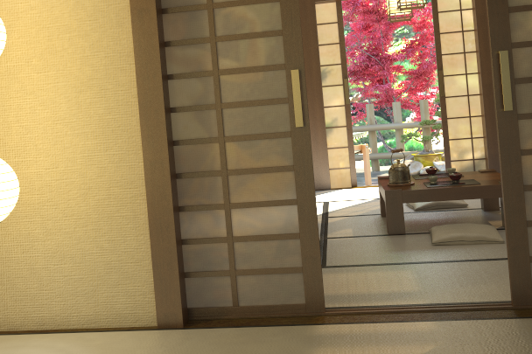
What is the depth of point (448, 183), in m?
6.18
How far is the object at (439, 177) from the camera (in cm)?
674.8
